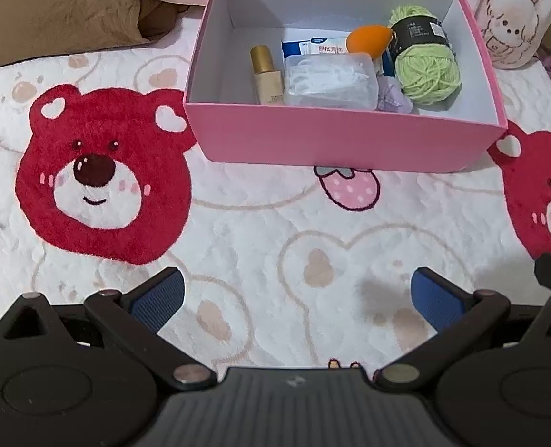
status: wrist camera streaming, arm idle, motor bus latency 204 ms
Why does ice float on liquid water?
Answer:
Ice is less dense than liquid water because its molecules lock into a more open structure when it freezes.
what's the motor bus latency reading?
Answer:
The motor bus latency is 204 ms.
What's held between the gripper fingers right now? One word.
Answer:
Nothing
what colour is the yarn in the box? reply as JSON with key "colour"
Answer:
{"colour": "green"}
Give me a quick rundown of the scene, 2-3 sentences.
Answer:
An open box of small items, including a clear plastic container and a ball of yarn, sits on a pale bed-like cover with bear faces printed on it. Two dark gripper fingers with blue pads reach in from the bottom of the frame. Some brown fabric is visible in the top left corner.
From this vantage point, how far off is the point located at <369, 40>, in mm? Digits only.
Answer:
324
